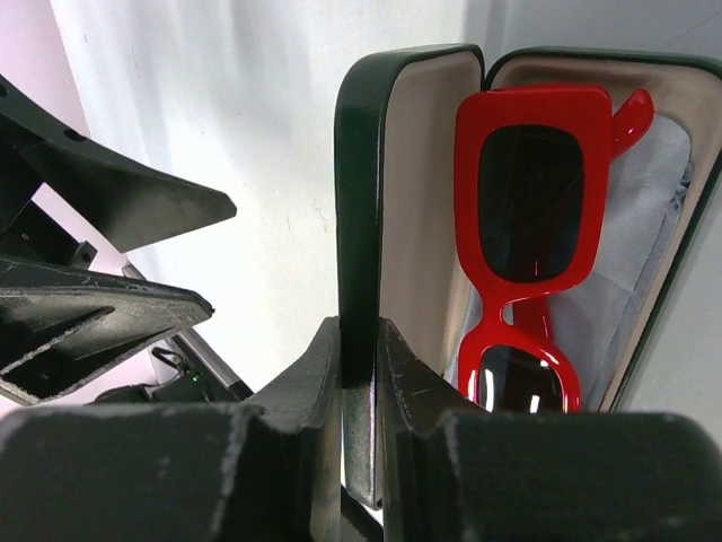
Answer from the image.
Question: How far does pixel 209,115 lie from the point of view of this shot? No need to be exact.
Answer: 13 inches

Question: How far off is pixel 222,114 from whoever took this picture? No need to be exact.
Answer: 12 inches

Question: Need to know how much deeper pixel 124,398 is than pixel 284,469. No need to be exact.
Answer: 19 inches

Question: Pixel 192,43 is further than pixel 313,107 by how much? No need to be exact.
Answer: 3 inches

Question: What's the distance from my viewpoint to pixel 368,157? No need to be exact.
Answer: 4 inches

